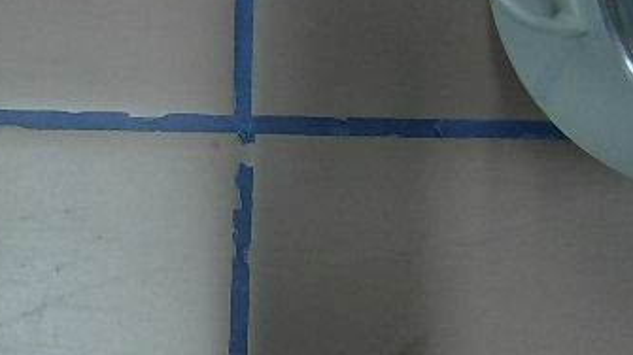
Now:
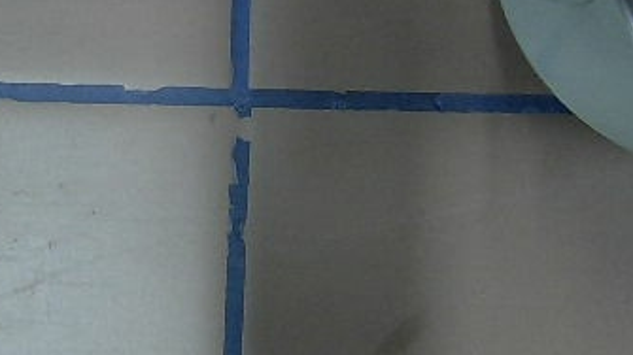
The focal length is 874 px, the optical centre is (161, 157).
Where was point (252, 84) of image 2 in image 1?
[254, 110]
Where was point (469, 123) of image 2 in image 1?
[469, 148]
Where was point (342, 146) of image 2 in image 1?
[344, 171]
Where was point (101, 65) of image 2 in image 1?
[106, 92]
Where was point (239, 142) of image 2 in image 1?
[242, 168]
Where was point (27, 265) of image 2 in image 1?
[34, 289]
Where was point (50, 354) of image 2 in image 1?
out of view
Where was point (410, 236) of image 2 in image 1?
[412, 260]
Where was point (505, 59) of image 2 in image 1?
[504, 85]
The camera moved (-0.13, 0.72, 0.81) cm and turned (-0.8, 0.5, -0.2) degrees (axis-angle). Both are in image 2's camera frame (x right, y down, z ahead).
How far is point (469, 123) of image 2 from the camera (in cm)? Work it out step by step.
Same point in image 1: (469, 148)
Lens distortion: small
With the camera's turn undone = (469, 148) rotated by (0.8, -0.5, 0.2) degrees = (461, 137)
Parallax in y = 137 - 123 = 14 px
Pixels from centre = 137 - 157 = -20 px
Depth = (focal length * move down - pixels from centre * move ahead) / parallax = (874 * 0.72 - (-20) * 0.81) / 14 = (629.28 - (-16.2)) / 14 = 645.48 / 14 = 46.1 cm
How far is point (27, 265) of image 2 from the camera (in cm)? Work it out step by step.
Same point in image 1: (34, 289)
Lens distortion: small
With the camera's turn undone = (34, 289) rotated by (0.8, -0.5, 0.2) degrees = (26, 276)
Parallax in y = 276 - 265 = 11 px
Pixels from centre = 276 - 157 = 119 px
Depth = (focal length * move down - pixels from centre * move ahead) / parallax = (874 * 0.72 - 119 * 0.81) / 11 = (629.28 - 96.39) / 11 = 532.89 / 11 = 48.4 cm
